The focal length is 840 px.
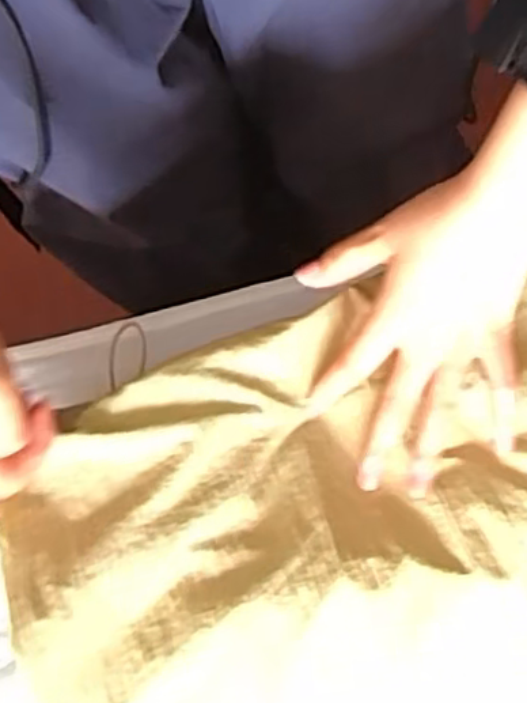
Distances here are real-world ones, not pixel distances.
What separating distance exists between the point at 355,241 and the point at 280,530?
14.8 cm

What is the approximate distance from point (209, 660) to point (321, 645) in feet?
0.172

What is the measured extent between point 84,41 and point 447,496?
1.051ft

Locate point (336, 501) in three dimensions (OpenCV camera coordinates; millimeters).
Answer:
(38, 74, 440)

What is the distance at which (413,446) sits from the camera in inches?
16.93

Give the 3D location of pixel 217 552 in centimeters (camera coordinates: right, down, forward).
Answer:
(-2.0, 9.6, 43.7)

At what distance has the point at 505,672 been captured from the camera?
1.387ft

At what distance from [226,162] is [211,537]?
0.334 meters

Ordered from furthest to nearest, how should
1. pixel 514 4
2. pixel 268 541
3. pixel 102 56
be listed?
pixel 102 56 > pixel 268 541 > pixel 514 4

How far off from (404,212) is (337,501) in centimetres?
15.0

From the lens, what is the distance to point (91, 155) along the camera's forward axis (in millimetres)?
553

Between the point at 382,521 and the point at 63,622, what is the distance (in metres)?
0.155

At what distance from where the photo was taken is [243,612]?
0.426 metres

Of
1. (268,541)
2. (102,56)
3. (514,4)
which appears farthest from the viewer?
(102,56)

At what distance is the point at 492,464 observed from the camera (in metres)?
0.429

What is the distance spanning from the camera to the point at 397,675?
1.406 feet

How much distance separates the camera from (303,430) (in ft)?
1.503

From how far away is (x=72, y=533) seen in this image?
43.5cm

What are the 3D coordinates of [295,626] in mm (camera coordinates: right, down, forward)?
(18, 128, 426)

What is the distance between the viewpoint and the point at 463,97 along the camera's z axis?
2.022 feet

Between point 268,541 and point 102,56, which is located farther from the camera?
point 102,56
